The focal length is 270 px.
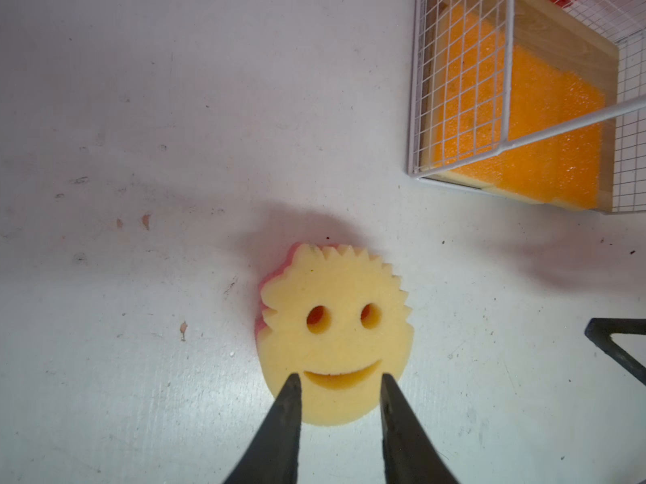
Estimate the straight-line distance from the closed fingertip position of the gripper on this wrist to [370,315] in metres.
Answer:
0.085

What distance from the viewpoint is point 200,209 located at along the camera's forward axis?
17.0 cm

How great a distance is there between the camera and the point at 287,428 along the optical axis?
0.073 meters

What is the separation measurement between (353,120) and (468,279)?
0.559ft

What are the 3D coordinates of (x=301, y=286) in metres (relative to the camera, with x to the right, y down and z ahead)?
(-0.012, 0.023, 0.154)

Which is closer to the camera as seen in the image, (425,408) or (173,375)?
(173,375)

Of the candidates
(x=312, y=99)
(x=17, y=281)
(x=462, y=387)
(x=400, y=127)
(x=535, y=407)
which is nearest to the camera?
(x=17, y=281)

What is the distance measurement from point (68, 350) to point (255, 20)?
21.0 cm

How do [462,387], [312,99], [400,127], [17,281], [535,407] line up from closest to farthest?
1. [17,281]
2. [312,99]
3. [400,127]
4. [462,387]
5. [535,407]

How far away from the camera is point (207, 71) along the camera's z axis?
6.67 inches

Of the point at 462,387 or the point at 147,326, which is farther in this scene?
the point at 462,387

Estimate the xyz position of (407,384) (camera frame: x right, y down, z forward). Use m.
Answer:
(0.072, 0.113, 0.227)

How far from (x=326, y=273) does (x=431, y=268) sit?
0.386 feet

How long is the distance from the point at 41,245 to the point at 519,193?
328 mm

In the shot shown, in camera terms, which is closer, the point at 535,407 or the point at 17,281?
the point at 17,281

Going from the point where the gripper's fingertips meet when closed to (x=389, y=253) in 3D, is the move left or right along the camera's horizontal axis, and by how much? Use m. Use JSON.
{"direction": "right", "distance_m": 0.049}

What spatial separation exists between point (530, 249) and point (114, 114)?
36.4 cm

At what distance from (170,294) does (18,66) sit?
0.128 metres

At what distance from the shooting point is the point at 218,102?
17.2cm

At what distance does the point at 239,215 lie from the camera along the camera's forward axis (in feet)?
0.584

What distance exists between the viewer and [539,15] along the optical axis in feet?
0.834

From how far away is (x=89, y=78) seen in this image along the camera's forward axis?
5.96 inches

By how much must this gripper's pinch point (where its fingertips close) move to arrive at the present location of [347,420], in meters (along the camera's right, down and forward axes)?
(0.010, 0.053, 0.073)

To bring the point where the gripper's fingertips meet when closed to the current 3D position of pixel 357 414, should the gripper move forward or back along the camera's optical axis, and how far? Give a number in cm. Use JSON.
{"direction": "forward", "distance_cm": 7.5}

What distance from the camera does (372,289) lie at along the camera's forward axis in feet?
0.554

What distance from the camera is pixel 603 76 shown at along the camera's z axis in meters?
0.294

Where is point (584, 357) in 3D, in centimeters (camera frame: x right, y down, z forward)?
(32.2, 13.3, 31.5)
